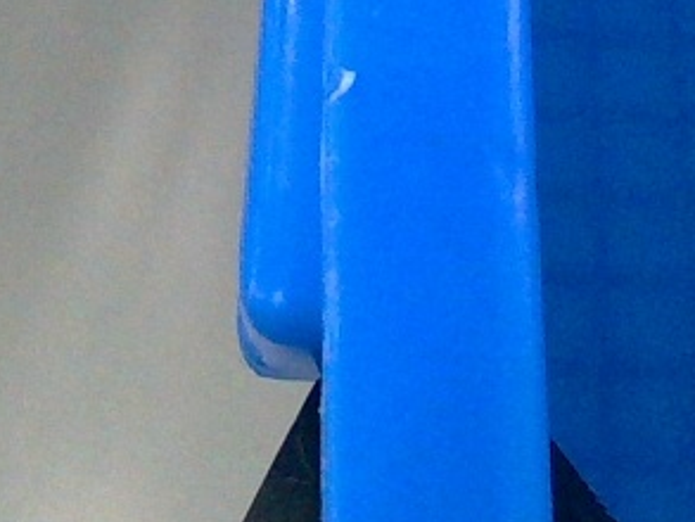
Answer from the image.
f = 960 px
Q: Camera-to-point (606,69) range?
a. 38 cm
b. 24 cm
A: b
Q: Camera-to-point (622,74) range?
a. 24 cm
b. 6 cm
c. 12 cm
A: a
Q: Is the separation between point (473,60) and the camera under 10 cm?
a. Yes
b. No
A: a
Q: Depth estimate for point (679,88), please.
a. 38 cm
b. 61 cm
c. 24 cm
A: c
Q: How far is point (300,274) from me, looking through this camera?
a. 13 cm
b. 7 cm
c. 22 cm
A: b
Q: Compute the depth of point (413,5) in camera coordinates.
a. 1 cm
b. 7 cm
c. 2 cm
d. 4 cm
A: b
Q: Say the depth of point (473,238).
a. 7 cm
b. 5 cm
A: a
